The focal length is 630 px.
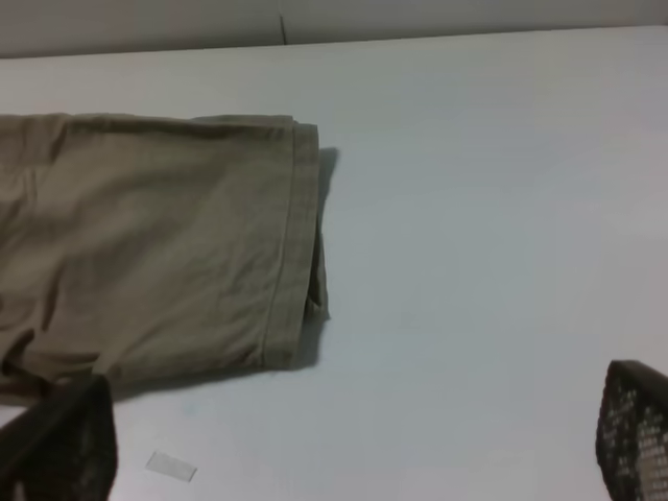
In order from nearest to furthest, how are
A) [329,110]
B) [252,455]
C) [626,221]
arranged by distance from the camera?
[252,455] → [626,221] → [329,110]

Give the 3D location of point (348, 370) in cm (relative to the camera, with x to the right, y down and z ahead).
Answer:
(0.7, 8.3, 42.1)

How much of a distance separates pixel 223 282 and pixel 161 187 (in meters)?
0.125

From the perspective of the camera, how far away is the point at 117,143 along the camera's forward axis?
1.804 feet

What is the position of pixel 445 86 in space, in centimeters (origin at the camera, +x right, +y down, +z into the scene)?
(10.7, -16.0, 62.7)

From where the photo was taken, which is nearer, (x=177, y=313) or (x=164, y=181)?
(x=177, y=313)

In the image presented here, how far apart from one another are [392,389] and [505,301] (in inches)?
4.29

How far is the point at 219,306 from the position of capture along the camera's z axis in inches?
17.15

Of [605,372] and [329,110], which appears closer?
[605,372]

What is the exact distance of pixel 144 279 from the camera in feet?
1.512

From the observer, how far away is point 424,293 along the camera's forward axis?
0.459 metres

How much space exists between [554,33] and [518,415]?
0.456 metres

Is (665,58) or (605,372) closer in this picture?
(605,372)

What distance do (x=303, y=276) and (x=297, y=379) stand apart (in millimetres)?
77

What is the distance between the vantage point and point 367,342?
434 mm

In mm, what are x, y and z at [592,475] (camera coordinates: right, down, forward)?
(147, 133, 365)

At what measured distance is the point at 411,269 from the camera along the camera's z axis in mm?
475

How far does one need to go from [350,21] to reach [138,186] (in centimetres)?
30.4

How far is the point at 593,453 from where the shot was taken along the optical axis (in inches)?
14.71

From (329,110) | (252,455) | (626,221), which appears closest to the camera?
(252,455)

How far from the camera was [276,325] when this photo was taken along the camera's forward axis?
42.4 centimetres

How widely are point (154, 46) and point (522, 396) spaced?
0.539 metres

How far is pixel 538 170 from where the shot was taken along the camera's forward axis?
53.8 centimetres
